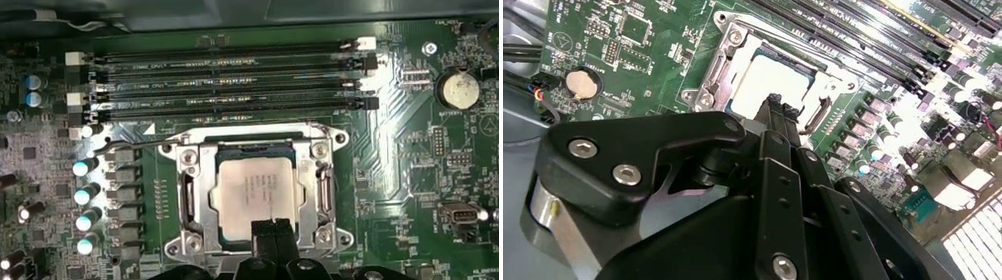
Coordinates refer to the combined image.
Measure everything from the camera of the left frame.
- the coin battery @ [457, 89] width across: 2.3 cm.
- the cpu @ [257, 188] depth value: 20.5 cm.
